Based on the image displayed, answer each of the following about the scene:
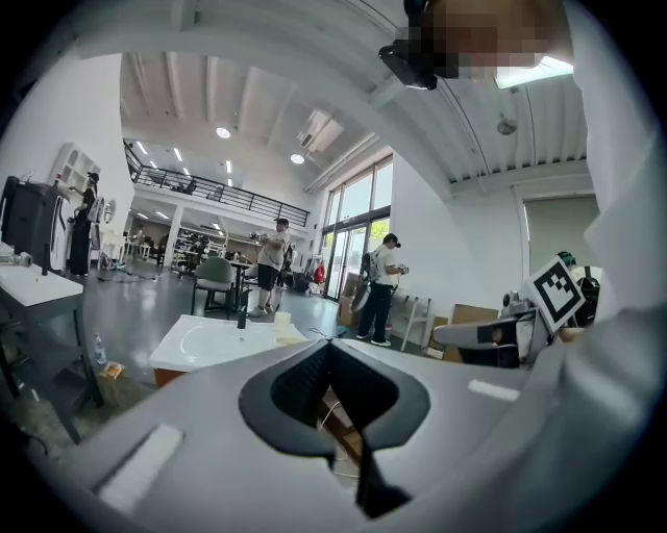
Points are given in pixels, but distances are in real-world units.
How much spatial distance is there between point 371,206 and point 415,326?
10.869ft

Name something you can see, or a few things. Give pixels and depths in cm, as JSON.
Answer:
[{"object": "cup", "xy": [281, 321], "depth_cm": 77.8}, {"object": "sink", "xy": [208, 344], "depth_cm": 48.8}]

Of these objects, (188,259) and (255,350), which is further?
(188,259)

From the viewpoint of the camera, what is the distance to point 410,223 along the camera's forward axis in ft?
9.312

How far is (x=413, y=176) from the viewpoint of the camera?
288.3 cm

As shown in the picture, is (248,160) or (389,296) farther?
(248,160)

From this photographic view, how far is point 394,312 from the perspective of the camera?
2.553 metres

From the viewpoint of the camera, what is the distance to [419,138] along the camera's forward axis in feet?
4.970

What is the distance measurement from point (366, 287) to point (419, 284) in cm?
109.3

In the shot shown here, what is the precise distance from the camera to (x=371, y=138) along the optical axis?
150.61 inches

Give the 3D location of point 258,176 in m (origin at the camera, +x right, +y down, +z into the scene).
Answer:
(-3.039, -3.821, 6.115)

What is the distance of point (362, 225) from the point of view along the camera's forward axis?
4.444 meters

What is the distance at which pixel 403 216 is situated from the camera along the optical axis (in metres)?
2.979

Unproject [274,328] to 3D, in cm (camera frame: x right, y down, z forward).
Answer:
(-28.2, 34.2, 77.2)

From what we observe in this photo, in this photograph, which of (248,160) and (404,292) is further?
(248,160)

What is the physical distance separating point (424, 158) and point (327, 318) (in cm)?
304.6

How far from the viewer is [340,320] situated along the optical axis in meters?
2.892

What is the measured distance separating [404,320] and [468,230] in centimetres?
173.7
